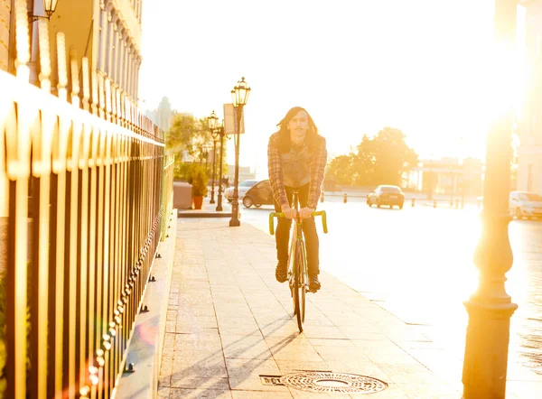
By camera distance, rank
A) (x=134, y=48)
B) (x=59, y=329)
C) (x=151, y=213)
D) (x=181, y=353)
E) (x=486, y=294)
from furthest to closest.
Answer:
(x=134, y=48) → (x=151, y=213) → (x=181, y=353) → (x=486, y=294) → (x=59, y=329)

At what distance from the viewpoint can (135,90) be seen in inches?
2083

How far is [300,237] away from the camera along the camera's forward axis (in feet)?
25.0

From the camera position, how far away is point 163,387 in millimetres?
5266

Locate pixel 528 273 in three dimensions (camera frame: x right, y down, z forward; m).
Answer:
(4.42, 1.28, 14.93)

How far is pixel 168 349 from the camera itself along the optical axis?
6.39m

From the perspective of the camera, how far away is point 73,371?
270 cm

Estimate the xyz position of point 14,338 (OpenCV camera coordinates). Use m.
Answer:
(-0.52, 0.28, 1.77)

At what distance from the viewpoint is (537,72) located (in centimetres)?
6178

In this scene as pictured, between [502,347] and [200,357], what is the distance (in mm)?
2101

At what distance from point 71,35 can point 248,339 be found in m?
28.4

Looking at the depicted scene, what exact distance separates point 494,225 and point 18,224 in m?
4.03

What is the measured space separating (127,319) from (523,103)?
2453 inches

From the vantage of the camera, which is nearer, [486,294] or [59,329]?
[59,329]

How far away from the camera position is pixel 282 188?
765 cm

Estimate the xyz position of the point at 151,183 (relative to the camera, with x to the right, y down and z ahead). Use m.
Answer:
(-1.08, -0.14, 7.83)

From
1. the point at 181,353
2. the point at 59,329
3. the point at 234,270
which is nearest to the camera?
the point at 59,329

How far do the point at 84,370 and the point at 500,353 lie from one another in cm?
306

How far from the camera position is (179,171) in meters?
56.0

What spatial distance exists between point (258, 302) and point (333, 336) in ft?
6.40

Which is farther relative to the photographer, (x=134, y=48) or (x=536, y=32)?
(x=536, y=32)

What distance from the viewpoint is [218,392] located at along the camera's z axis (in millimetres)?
5211

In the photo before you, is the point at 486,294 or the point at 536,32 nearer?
the point at 486,294
